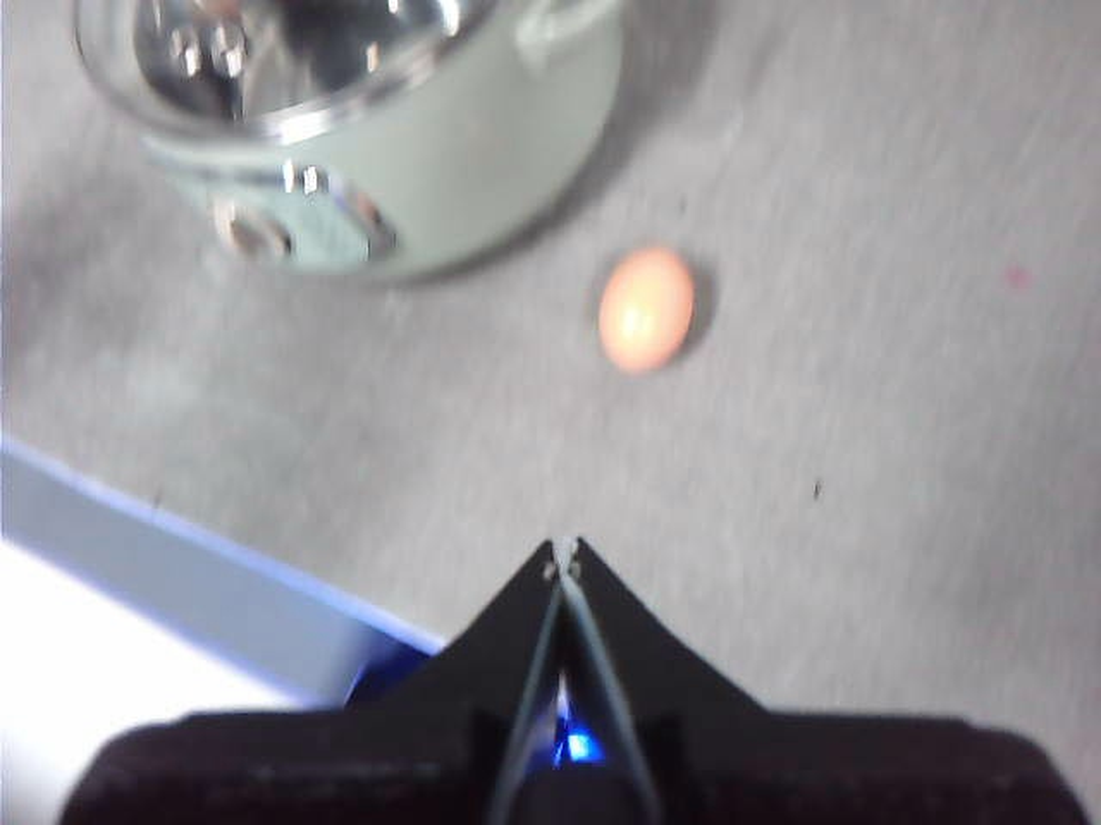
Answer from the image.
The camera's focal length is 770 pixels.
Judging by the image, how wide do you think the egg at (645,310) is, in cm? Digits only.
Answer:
4.4
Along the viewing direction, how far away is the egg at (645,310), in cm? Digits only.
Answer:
34.9
